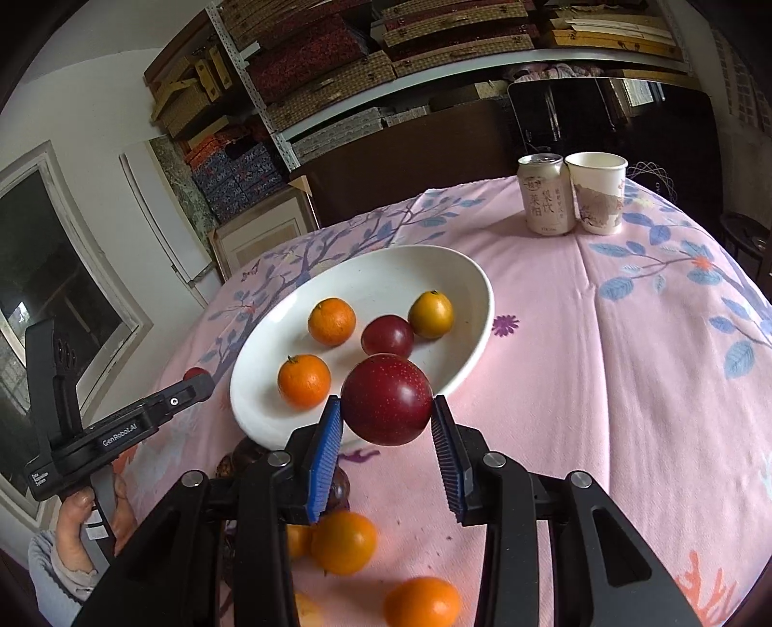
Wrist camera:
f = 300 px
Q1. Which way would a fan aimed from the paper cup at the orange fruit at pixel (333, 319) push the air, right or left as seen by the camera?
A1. left

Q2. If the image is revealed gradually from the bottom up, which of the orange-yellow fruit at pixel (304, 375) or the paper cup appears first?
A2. the orange-yellow fruit

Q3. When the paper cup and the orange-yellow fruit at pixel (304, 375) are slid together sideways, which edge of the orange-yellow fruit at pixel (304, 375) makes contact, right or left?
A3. right

